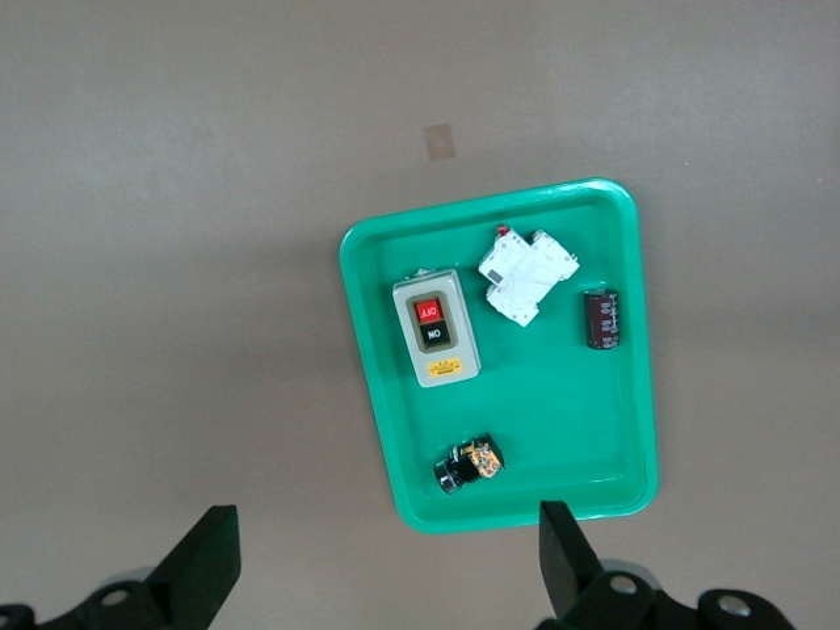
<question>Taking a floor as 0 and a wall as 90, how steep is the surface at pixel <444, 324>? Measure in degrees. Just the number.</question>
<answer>7</answer>
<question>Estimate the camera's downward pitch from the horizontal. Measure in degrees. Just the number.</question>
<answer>73</answer>
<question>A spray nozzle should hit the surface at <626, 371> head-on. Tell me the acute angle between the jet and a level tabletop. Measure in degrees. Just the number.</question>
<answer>23</answer>
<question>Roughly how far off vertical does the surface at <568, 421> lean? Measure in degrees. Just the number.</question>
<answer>89</answer>
